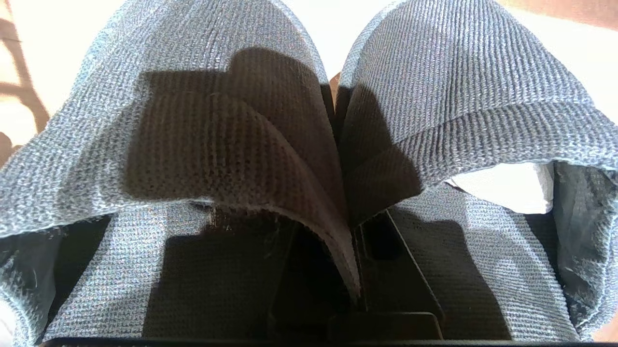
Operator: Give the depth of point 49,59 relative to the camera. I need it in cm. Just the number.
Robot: 39.1
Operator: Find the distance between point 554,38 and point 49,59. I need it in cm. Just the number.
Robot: 62.9
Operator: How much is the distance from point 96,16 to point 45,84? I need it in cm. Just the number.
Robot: 11.8
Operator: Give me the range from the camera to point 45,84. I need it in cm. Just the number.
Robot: 40.3
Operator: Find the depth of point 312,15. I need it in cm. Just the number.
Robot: 36.5
